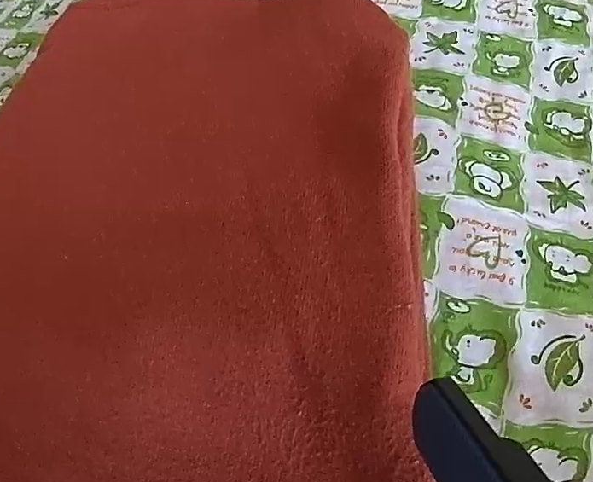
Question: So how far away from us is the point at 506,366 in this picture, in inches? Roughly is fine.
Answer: Its depth is about 8 inches.

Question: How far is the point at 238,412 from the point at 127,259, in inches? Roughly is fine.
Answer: My estimate is 3 inches.

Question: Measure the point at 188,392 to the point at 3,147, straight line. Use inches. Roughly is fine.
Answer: Around 7 inches, point to point.

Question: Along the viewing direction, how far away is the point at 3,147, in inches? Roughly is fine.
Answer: Roughly 9 inches.

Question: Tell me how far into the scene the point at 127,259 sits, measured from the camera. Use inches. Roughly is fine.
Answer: Looks like 8 inches.

